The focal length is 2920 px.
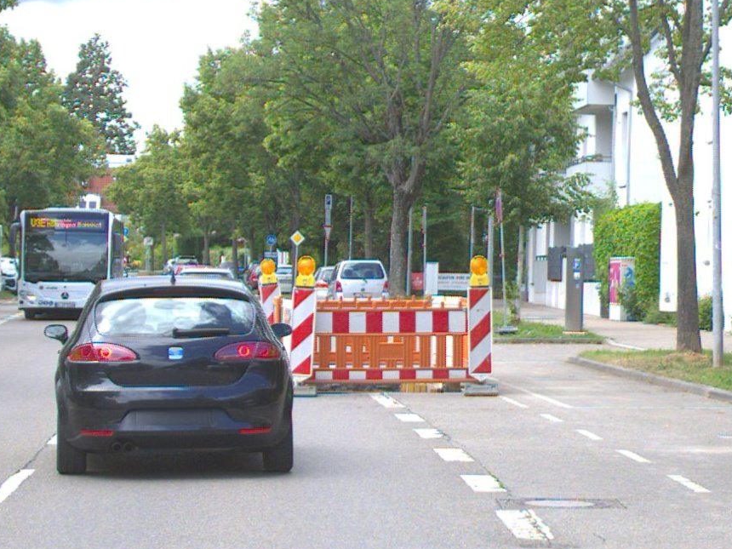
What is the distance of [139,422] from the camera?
2023 cm

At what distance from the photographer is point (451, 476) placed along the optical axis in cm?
2147

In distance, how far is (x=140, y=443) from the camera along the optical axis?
20.0 metres

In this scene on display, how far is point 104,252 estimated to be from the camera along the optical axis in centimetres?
7987

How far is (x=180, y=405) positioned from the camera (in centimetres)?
2022

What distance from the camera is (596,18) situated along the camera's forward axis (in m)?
41.6

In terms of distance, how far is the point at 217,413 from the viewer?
795 inches

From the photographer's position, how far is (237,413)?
66.3 feet
